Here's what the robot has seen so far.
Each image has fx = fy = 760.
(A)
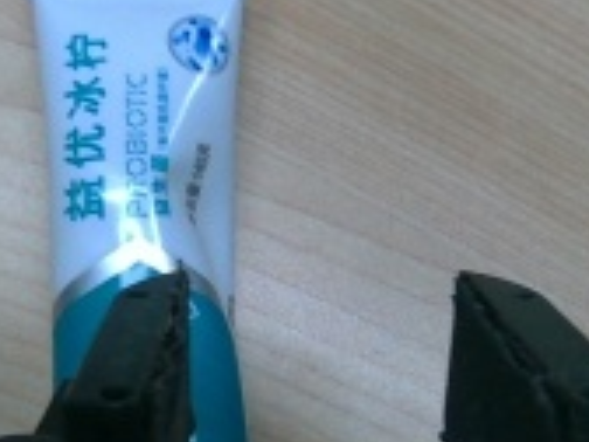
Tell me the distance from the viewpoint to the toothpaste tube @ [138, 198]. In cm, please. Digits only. 13.7
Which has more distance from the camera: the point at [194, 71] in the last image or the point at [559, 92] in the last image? point at [559, 92] in the last image
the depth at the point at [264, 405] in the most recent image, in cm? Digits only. 15.3
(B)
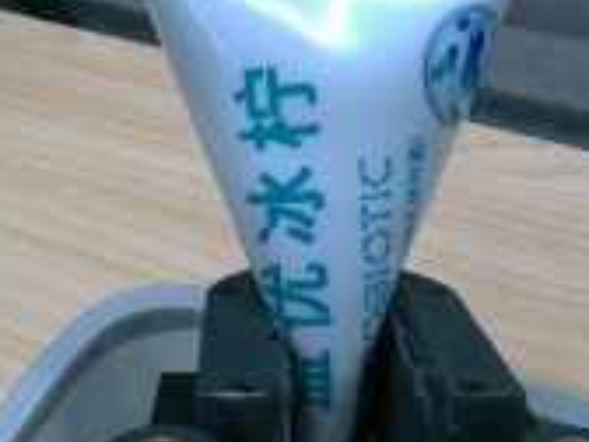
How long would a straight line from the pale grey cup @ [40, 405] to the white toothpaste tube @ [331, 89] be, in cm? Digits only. 8.5
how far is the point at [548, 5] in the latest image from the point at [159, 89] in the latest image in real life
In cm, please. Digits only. 132.7
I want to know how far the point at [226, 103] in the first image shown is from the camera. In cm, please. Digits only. 15.2
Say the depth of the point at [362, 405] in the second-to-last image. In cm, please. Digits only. 15.7
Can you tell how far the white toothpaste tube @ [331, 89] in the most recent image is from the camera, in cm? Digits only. 7.3
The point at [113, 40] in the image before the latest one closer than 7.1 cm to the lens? no
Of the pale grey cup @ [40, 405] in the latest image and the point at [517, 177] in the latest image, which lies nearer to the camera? pale grey cup @ [40, 405] in the latest image
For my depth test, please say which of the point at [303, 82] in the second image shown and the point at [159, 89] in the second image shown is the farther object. point at [159, 89] in the second image shown
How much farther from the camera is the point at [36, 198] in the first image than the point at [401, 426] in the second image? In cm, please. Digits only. 6.9
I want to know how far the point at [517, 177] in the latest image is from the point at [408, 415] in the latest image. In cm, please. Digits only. 25.9
